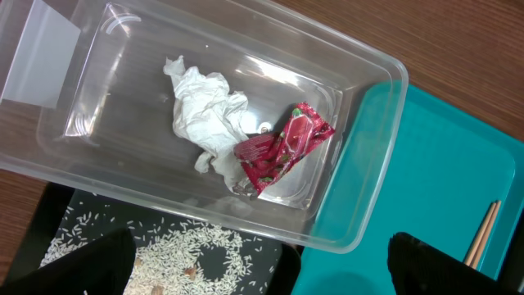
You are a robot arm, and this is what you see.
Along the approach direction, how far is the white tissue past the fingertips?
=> Approx. 18.0cm
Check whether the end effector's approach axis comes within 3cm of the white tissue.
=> No
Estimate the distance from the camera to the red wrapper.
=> Approx. 29.3cm
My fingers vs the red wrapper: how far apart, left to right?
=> 1.1cm right
